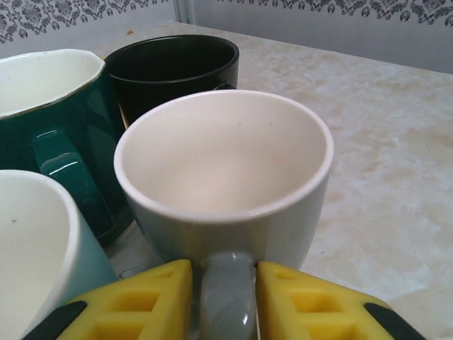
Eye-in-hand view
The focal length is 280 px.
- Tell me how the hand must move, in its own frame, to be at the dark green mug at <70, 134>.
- left by 7.0 cm / up by 3.2 cm / forward by 5.1 cm
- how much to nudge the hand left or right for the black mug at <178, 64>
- left by 3.7 cm
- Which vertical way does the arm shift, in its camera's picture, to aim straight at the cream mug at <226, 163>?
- up
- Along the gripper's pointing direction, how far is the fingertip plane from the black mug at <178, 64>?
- about 16.6 cm
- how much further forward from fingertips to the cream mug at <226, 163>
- about 6.3 cm
